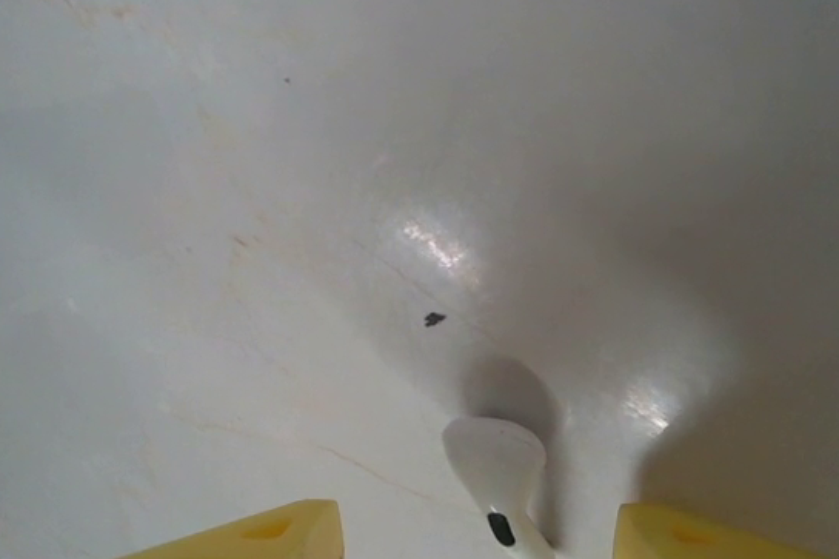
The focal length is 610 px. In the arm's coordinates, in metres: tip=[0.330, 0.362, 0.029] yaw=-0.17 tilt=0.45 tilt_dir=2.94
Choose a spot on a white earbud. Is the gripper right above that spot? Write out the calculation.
White earbud: pixel (494, 455)
Where the gripper would land: (492, 505)
Error right in the image ~ -0.001 m
Error up in the image ~ 0.009 m
Image right, in the arm's axes = (cos(yaw), sin(yaw)) = (cos(-0.17), sin(-0.17)) = (0.986, -0.169)
Image up, in the arm's axes = (-sin(yaw), cos(yaw)) = (0.169, 0.986)
Move = error right * image right + error up * image up = -0.001 * (0.986, -0.169) + 0.009 * (0.169, 0.986) = (0.001, 0.009) m
New position = tip + move = (0.330, 0.362) + (0.001, 0.009) = (0.331, 0.371) m
Length of the move = sqrt(0.001**2 + 0.009**2) = 0.009 m
Lined up (within 0.02 m)? 0.009 < 0.02, so yes
